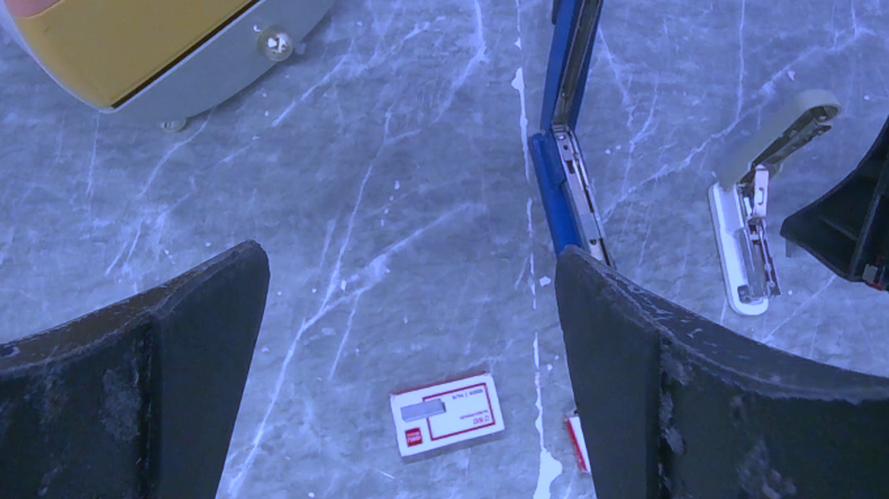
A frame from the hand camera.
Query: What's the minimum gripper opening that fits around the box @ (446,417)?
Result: approximately 0.039 metres
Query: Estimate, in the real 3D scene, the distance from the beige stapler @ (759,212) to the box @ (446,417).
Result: approximately 0.274 metres
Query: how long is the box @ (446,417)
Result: approximately 0.068 metres
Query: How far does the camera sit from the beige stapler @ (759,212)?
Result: approximately 0.419 metres
